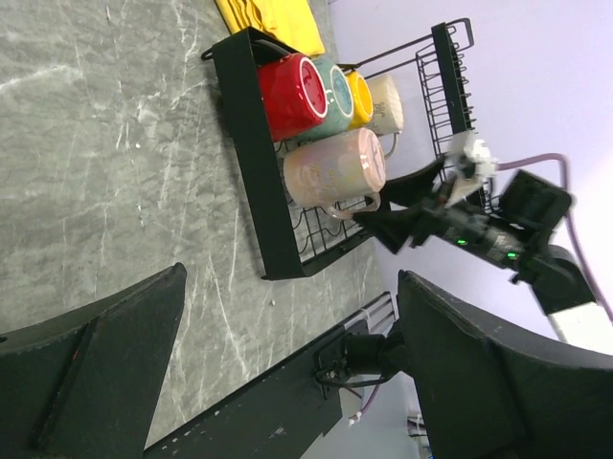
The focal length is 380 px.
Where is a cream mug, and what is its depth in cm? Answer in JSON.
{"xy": [337, 167], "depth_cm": 46.2}
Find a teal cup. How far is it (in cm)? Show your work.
Location: (339, 117)
Endpoints: (322, 138), (337, 67)
Span in pixels = sqrt((337 - 322)^2 + (138 - 67)^2) = 73 px
Real span ≈ 10.1 cm
Distance from the camera = focal length * real span / span in pixels = 380 * 10.1 / 73 = 52.6 cm
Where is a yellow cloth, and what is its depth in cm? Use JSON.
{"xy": [285, 19], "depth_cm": 58.1}
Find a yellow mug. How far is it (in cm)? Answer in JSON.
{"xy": [360, 91], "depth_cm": 57.8}
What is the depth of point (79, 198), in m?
0.285
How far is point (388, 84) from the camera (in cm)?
64.1
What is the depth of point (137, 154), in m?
0.338
